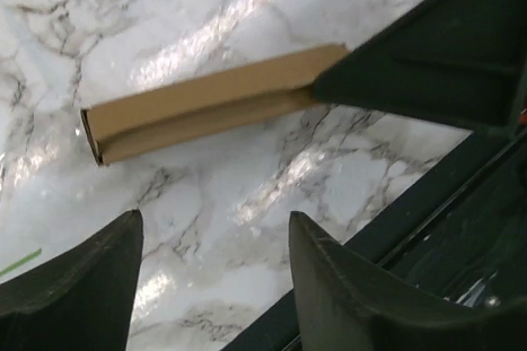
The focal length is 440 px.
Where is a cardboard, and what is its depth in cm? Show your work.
Location: (143, 122)
Edge pixels: (88, 138), (320, 73)
Size in the image = sqrt((320 - 88)**2 + (138 - 73)**2) = 241 px
Real size ~ 10.7 cm
Distance = focal length * real size / size in the image = 440 * 10.7 / 241 = 19.5 cm
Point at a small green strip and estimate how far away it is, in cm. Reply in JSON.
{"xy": [28, 257], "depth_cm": 25.9}
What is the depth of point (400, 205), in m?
0.325
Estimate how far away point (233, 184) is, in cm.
29.1
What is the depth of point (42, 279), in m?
0.088
